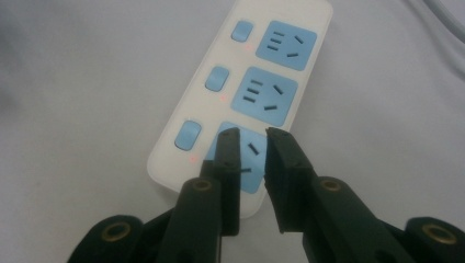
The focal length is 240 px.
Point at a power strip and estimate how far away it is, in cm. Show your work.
Location: (245, 92)
Edges: (195, 74), (295, 113)
Apparent size = sqrt((295 - 195)^2 + (113 - 74)^2) = 107 px
Real size ≈ 7.0 cm
Distance from the camera = focal length * real size / apparent size = 240 * 7.0 / 107 = 15.7 cm
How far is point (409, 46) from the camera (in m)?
0.20
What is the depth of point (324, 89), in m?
0.18
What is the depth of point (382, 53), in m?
0.19
